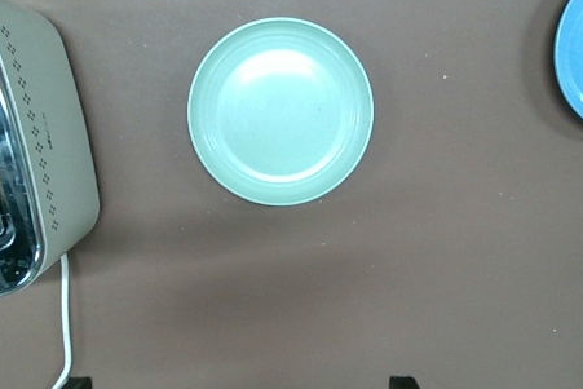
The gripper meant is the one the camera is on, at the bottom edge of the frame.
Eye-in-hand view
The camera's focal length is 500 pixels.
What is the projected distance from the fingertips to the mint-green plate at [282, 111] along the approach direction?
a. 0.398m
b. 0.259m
a
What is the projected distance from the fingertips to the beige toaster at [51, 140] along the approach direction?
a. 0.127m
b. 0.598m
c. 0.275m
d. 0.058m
c
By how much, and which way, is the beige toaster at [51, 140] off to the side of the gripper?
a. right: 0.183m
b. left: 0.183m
b
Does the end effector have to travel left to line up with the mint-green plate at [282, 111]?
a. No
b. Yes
a
